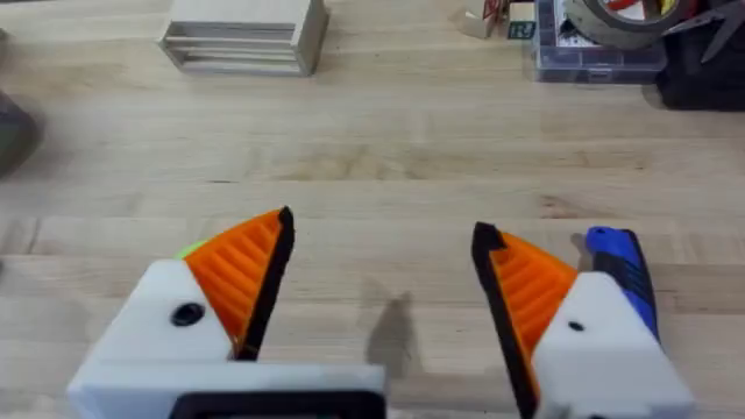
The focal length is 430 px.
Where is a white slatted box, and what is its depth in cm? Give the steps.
Location: (246, 29)
Endpoints: (161, 38), (323, 38)
Size in the image = 323 − 161 = 162 px
True size ≈ 19.7 cm
Distance from the camera = focal length × true size / size in the image = 430 × 19.7 / 162 = 52.3 cm
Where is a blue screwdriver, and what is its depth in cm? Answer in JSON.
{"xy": [617, 262], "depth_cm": 37.0}
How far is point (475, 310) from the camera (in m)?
0.401
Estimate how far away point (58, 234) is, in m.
0.486
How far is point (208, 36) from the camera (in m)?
0.537
